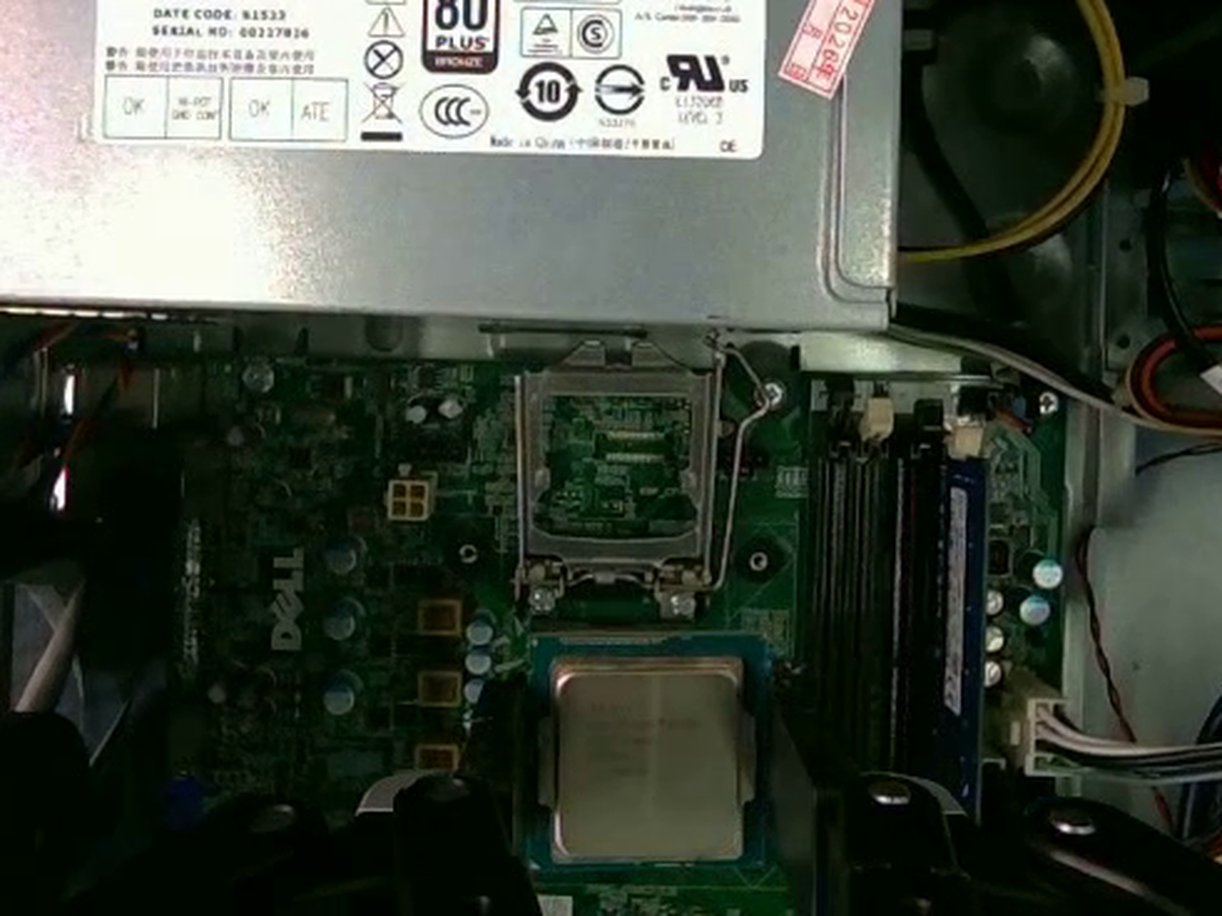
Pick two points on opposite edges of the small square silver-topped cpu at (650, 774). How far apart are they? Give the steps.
Real size ~ 3.2 cm
Endpoints: (650, 660), (650, 859)
Size in the image = 859 - 660 = 199 px
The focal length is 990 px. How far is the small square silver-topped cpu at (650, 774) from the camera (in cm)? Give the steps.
Depth = focal length * real size / size in the image = 990 * 3.2 / 199 = 15.9 cm
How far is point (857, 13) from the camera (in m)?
0.115
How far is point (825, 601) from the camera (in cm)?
25.2
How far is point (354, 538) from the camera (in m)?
0.253
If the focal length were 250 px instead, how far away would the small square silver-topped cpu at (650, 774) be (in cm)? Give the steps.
Depth = focal length * real size / size in the image = 250 * 3.2 / 199 = 4.0 cm
